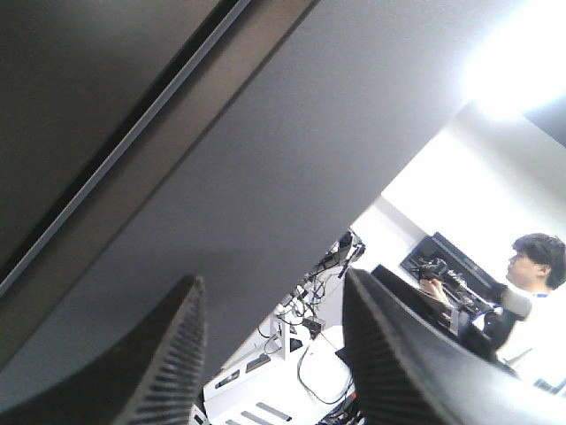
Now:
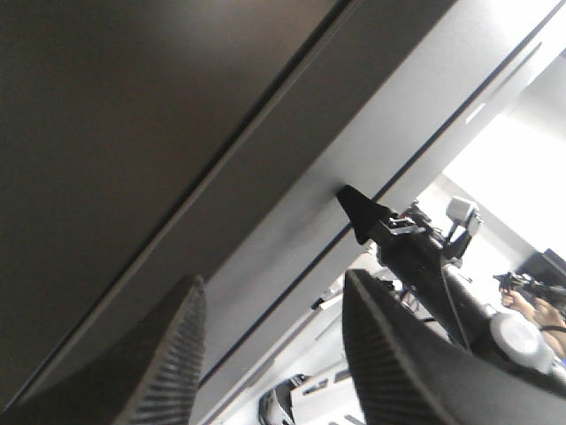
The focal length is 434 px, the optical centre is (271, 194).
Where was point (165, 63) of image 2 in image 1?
[16, 44]
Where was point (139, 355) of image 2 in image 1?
on the gripper
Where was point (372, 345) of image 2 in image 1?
on the gripper
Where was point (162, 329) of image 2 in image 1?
on the gripper
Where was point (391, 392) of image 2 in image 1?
on the gripper
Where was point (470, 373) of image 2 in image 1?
on the gripper
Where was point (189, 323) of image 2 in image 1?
on the gripper
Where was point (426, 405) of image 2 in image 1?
on the gripper
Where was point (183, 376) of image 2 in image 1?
on the gripper
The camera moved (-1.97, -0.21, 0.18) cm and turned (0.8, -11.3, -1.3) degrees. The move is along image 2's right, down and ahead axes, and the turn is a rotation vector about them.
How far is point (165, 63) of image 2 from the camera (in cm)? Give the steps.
Match in image 1: (16, 44)
Lens distortion: small
Corrected for the turn = (16, 44) rotated by (-0.8, 11.3, 1.3) degrees = (124, 59)
Parallax in x = 124 - 165 = -41 px
Pixels from centre = 124 - 271 = -147 px
Depth = (focal length * move right - pixels from centre * move ahead) / parallax = (434 * (-1.97) - (-147) * 0.18) / (-41) = (-854.98 - (-26.46)) / (-41) = -828.52 / (-41) = 20.2 cm
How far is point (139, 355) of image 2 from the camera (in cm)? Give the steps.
Match in image 1: it moves with the camera, so can't triangulate
Depth ≈ 8.0 cm
